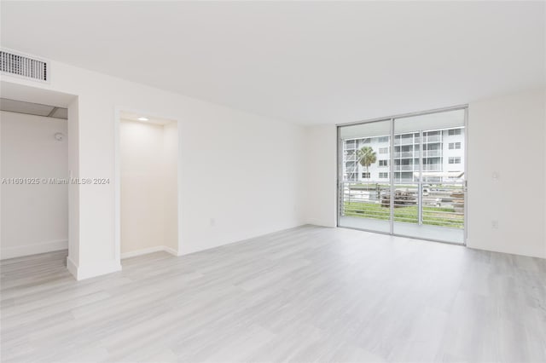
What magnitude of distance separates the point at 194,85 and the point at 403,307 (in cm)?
343

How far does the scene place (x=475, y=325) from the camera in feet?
6.49

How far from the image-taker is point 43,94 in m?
2.78

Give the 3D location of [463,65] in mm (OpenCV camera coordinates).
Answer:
(2030, -1240, 2740)

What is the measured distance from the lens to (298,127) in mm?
6031

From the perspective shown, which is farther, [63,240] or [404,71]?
[63,240]

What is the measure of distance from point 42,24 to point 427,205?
20.1ft

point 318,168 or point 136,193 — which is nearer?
point 136,193

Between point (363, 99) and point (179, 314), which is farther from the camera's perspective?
point (363, 99)

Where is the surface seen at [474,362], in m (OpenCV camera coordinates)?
(1.25, 1.12, 1.59)

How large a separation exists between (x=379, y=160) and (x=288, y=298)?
156 inches

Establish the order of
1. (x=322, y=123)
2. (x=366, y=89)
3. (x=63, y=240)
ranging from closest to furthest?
(x=366, y=89), (x=63, y=240), (x=322, y=123)

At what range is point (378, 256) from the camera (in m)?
3.69

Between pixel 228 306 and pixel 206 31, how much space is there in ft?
7.85

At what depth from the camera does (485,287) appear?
2.66 metres

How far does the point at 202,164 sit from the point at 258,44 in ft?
7.26

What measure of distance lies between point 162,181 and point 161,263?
1.29 metres

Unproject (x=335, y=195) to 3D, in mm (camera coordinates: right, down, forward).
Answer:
(1413, 317, 5801)

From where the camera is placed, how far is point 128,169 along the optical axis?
3.81 metres

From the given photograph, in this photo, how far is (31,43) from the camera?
2.33 m

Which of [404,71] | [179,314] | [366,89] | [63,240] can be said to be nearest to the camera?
[179,314]

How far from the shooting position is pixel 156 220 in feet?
13.4

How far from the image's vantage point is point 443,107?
4363 millimetres
